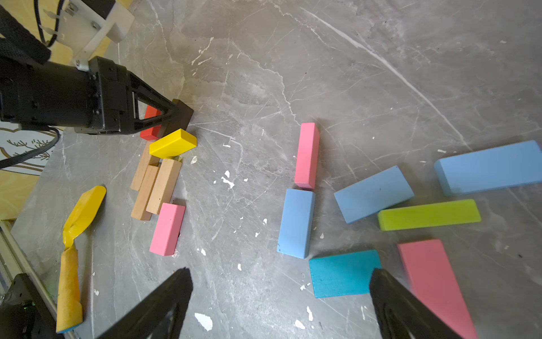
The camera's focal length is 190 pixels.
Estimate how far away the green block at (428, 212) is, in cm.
13.0
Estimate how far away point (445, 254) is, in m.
0.143
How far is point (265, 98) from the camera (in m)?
0.264
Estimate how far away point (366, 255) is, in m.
0.160
